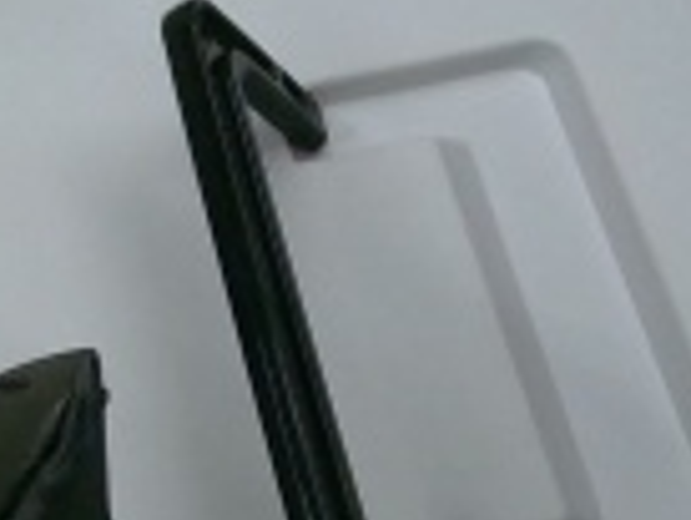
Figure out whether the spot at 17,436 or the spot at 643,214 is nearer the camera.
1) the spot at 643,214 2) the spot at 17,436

2

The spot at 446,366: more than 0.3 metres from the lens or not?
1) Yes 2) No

2

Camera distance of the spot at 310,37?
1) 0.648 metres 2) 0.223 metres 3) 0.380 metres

2

